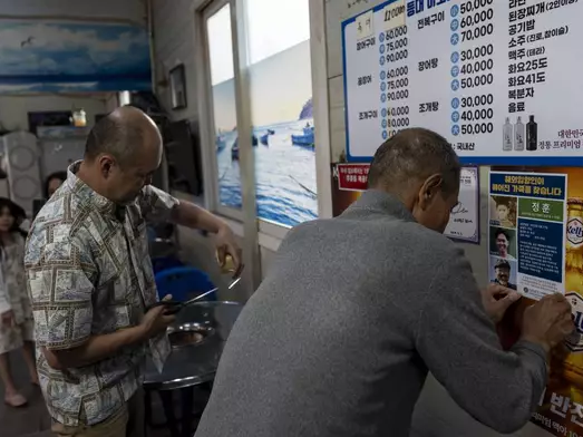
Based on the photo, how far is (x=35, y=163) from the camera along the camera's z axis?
8570mm

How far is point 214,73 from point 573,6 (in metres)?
2.92

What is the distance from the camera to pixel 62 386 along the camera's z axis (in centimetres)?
147

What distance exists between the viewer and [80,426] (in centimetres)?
150

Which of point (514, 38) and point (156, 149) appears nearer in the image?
point (514, 38)

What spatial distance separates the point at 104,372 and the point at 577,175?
4.32ft

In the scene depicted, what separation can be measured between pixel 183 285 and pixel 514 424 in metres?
2.42

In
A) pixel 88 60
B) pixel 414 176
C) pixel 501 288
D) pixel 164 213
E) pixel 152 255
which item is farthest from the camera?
pixel 88 60

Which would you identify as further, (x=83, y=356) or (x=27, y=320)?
(x=27, y=320)

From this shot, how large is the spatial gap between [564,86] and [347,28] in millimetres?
889

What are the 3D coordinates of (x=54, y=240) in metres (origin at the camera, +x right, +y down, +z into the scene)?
(-0.63, 0.06, 1.38)

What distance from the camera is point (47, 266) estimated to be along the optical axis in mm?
1350

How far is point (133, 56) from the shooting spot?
5238mm

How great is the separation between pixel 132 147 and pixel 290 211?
1325 millimetres

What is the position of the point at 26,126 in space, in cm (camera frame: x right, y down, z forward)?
(-471, -163, 925)

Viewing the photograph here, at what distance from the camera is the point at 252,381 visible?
980 mm

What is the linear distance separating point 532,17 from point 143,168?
1040mm

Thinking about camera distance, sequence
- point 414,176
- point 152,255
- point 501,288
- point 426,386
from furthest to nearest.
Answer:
1. point 152,255
2. point 426,386
3. point 501,288
4. point 414,176

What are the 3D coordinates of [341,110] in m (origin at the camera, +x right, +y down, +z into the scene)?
(0.18, -0.39, 1.91)

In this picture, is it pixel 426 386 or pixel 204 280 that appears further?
pixel 204 280

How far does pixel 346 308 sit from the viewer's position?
0.92m

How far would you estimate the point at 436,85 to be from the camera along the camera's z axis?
4.66ft

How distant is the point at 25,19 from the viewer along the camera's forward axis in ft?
16.2
